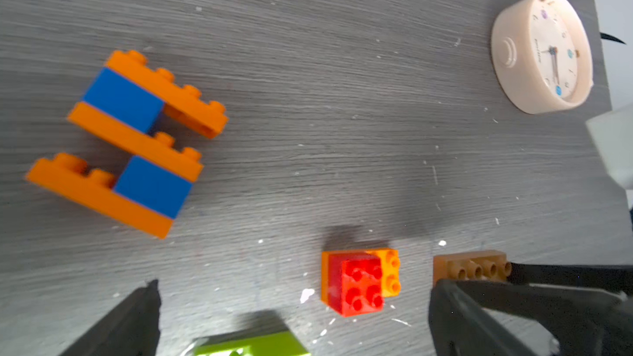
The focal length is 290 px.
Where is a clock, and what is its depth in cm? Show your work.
Pixel: (544, 50)
Edge pixels: (521, 0), (560, 110)
Size in pixels = sqrt((560 - 521)**2 + (110 - 0)**2) = 117 px
Actual size ~ 12.0 cm
Depth = focal length * actual size / size in pixels = 290 * 12.0 / 117 = 29.7 cm
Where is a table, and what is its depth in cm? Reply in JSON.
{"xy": [316, 22], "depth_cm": 23.7}
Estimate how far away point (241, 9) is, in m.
0.211
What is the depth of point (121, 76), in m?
0.145
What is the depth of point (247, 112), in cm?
20.3
